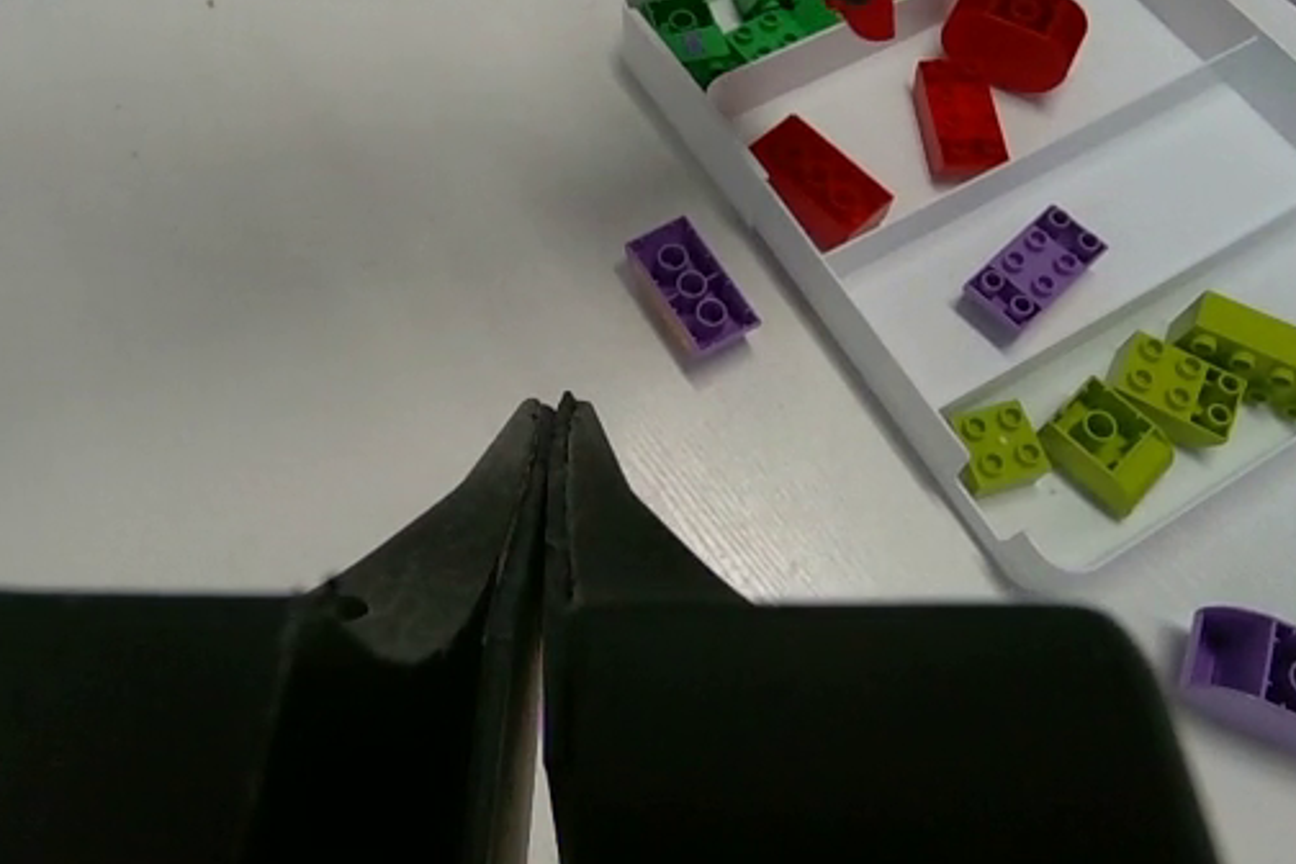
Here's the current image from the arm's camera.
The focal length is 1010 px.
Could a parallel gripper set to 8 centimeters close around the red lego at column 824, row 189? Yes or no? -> Yes.
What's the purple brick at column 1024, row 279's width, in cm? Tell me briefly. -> 3.0 centimeters or so.
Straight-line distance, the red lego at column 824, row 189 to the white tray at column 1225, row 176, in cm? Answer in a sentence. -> The distance is about 20.5 centimeters.
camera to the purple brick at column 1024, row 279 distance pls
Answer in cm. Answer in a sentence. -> It's roughly 44.1 centimeters from the lens.
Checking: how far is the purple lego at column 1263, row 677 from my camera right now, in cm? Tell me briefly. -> Roughly 34.3 centimeters from the viewpoint.
